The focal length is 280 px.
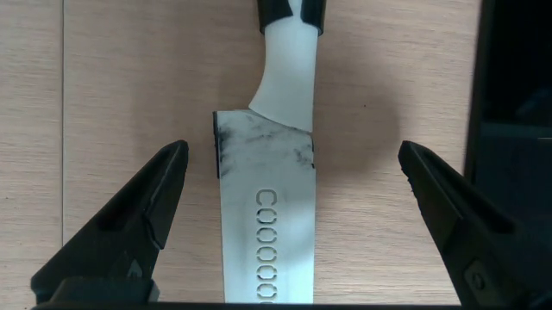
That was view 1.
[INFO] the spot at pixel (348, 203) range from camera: 0.17 metres
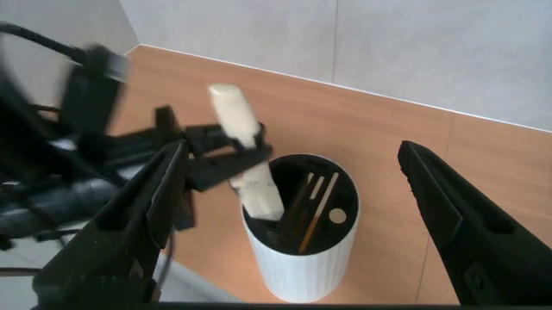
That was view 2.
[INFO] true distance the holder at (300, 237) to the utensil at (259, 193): 0.07 metres
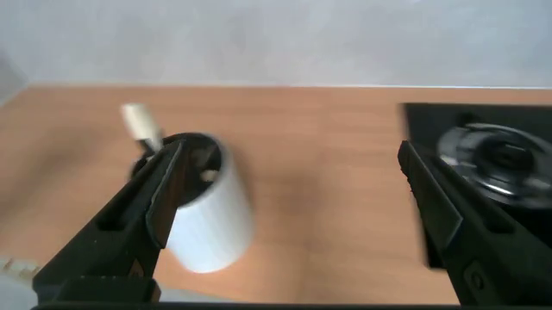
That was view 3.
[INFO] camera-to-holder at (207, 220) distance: 0.40 metres
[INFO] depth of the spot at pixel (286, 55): 0.78 metres
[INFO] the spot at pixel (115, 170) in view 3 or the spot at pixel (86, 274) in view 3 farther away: The spot at pixel (115, 170) in view 3
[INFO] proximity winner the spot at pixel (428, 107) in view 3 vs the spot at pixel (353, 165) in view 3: The spot at pixel (353, 165) in view 3
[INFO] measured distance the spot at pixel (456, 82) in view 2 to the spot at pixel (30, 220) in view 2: 0.78 metres
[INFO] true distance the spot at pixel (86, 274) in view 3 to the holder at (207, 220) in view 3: 0.34 metres
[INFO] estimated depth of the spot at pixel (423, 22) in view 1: 0.16 metres
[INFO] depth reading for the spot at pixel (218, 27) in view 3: 0.75 metres
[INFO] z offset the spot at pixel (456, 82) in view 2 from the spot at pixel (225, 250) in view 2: 0.10 metres
